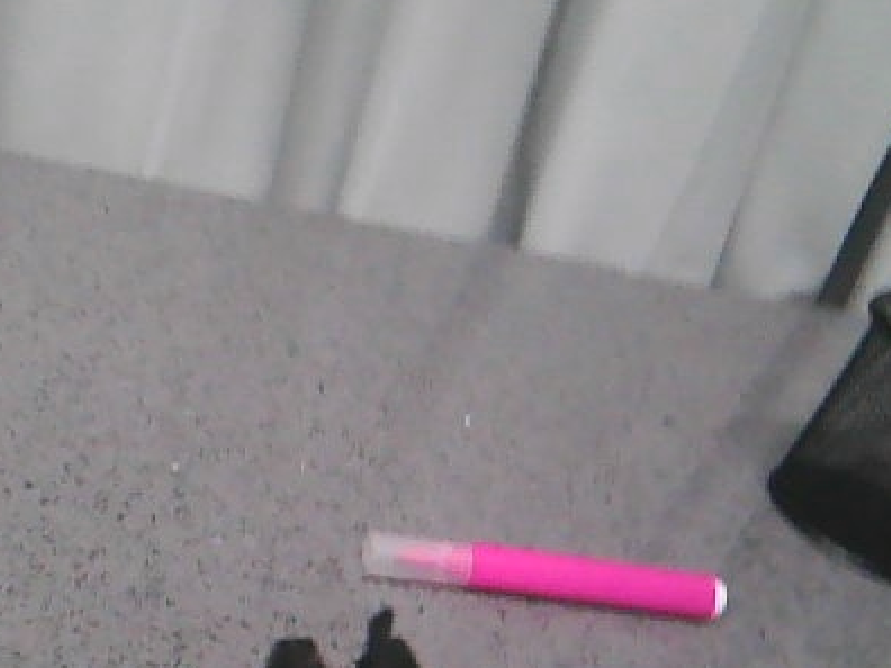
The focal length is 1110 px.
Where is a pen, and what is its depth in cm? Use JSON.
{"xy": [475, 565], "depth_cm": 37.4}
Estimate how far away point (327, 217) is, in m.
0.62
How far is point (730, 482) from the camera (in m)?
0.49
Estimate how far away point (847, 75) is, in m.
0.66
